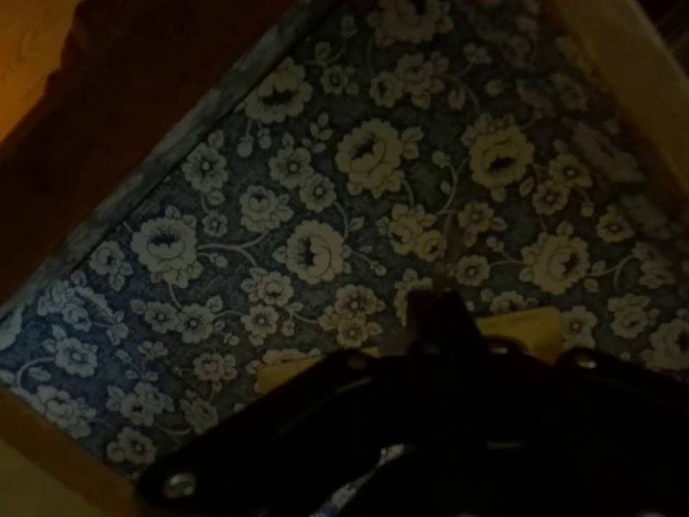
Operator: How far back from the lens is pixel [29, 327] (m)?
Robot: Maybe 0.149 meters.
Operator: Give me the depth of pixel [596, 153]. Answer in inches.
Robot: It's 5.8 inches away.
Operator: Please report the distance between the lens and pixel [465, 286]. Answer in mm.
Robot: It's roughly 182 millimeters from the lens.
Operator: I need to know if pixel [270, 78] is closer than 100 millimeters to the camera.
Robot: no
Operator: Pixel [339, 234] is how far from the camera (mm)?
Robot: About 175 millimeters.
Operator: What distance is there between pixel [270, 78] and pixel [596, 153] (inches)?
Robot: About 3.8 inches, straight-line.
